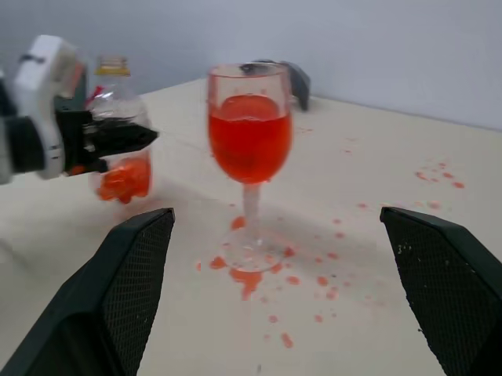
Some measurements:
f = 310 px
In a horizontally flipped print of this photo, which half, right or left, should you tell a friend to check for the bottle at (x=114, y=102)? right
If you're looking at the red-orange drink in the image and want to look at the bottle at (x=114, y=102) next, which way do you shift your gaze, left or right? left
